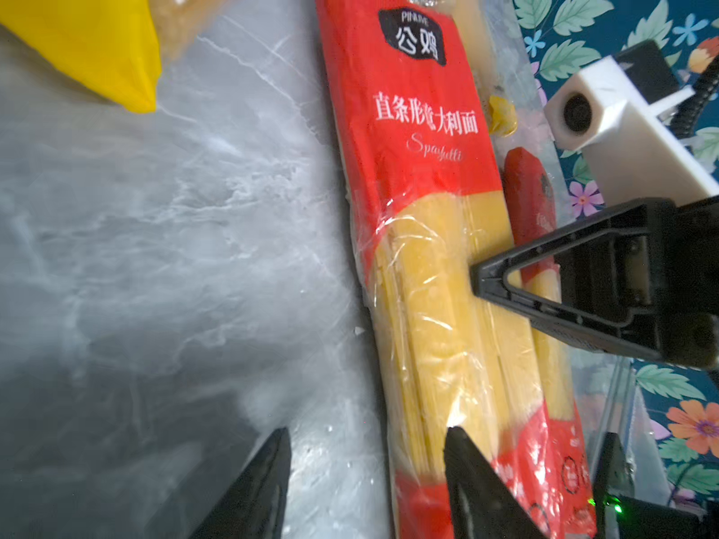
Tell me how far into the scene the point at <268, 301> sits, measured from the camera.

Maybe 117 millimeters.

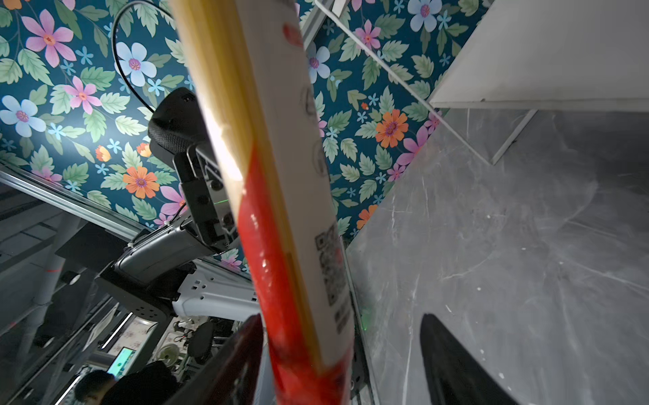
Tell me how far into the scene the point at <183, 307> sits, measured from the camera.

Maybe 351 millimeters.

